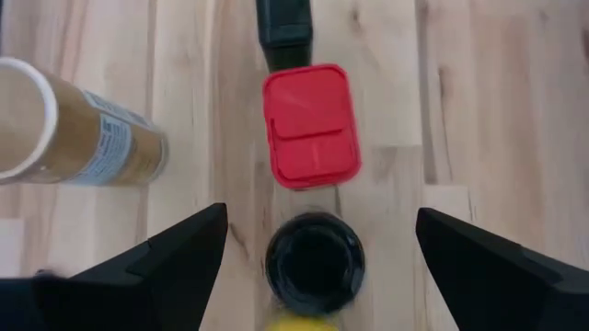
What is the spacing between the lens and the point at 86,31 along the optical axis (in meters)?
0.260

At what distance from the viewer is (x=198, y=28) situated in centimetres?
25.6

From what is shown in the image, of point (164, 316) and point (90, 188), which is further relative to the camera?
point (90, 188)

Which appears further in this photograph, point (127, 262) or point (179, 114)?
point (179, 114)

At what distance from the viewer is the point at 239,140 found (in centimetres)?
24.4

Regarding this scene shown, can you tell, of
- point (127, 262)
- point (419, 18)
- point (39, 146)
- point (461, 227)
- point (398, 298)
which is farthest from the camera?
point (419, 18)

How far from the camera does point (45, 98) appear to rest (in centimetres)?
13.7

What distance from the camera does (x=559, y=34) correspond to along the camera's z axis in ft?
0.789

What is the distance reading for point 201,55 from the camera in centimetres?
25.3

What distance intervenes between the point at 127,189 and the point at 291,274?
0.595 ft

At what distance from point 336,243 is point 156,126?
191 millimetres

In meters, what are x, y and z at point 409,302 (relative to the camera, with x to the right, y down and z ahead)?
(0.087, 0.103, 0.226)

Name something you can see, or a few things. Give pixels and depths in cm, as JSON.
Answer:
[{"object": "red-topped tin", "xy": [310, 124], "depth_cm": 15.9}, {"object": "black-topped jar", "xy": [315, 262], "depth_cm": 12.9}]

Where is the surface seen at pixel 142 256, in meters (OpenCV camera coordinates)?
(-0.034, 0.020, 0.065)

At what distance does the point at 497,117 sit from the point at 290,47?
17.9cm

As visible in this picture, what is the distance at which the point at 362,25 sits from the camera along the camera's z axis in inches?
9.81

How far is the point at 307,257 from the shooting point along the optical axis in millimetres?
130

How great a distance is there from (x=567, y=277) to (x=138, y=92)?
0.284 metres
